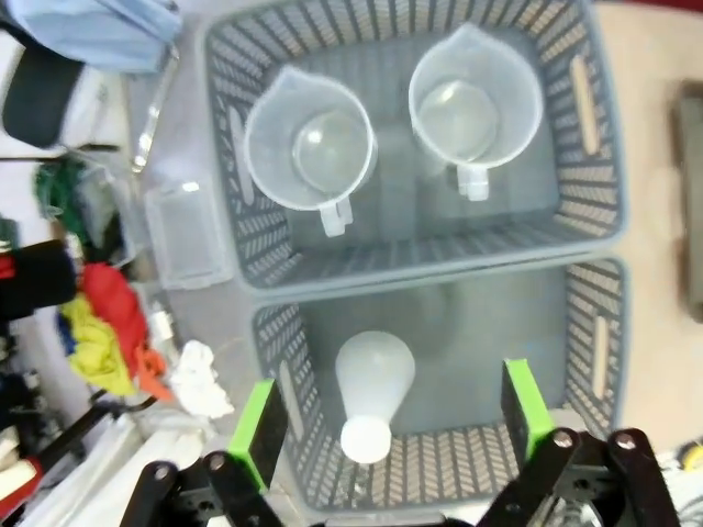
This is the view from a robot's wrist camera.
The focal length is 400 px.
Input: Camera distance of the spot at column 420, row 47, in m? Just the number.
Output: 0.350
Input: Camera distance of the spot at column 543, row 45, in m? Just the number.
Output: 0.316
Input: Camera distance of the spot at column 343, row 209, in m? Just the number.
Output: 0.368
